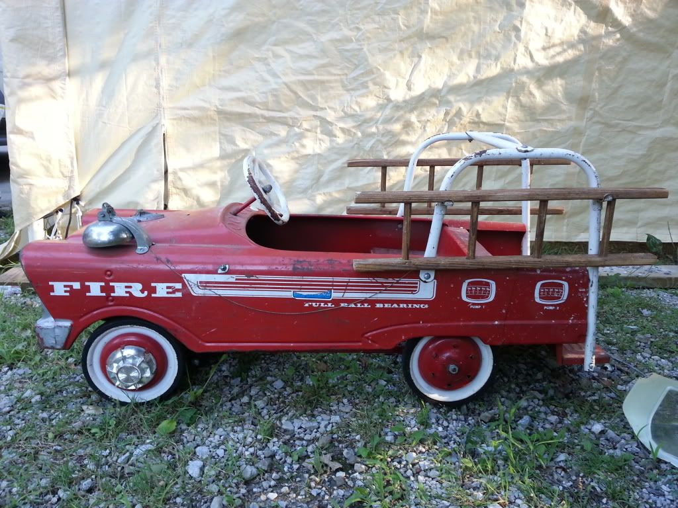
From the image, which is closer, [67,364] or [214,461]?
[214,461]

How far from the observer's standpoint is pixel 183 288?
7.03ft

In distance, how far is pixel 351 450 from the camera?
6.95 ft

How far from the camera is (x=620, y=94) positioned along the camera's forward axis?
3.83m

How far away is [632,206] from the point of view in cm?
409

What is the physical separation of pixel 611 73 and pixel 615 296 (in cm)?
165

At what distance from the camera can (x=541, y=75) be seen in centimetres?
379

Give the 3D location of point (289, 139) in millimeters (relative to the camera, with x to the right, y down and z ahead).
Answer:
(-383, -888, 3959)

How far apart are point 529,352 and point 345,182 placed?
6.32ft

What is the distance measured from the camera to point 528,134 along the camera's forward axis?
3945 mm

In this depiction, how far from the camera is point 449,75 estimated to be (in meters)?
3.82

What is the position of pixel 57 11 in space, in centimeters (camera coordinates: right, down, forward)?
(-196, -170, 356)

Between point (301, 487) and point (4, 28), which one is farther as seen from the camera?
point (4, 28)

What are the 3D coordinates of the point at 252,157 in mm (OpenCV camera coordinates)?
(-387, -432, 2283)

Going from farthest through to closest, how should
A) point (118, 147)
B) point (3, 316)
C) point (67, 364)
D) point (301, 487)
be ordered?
point (118, 147)
point (3, 316)
point (67, 364)
point (301, 487)

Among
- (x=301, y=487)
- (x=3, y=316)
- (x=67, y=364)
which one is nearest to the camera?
(x=301, y=487)

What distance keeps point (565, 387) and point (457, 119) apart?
220 cm

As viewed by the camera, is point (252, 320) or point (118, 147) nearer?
point (252, 320)

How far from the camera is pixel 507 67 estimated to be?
3.77 metres

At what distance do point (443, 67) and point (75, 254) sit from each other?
9.45 feet

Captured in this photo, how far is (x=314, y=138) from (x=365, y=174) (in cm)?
49

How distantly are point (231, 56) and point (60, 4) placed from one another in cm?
121

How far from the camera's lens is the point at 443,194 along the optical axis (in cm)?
196
